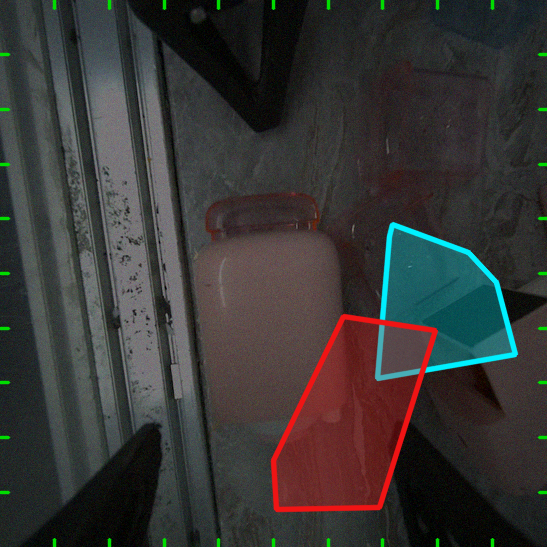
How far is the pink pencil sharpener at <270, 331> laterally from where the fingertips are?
left by 0.4cm

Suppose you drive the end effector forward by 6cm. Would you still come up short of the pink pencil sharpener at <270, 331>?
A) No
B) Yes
A)

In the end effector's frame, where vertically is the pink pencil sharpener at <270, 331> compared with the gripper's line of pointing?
up by 1.4cm

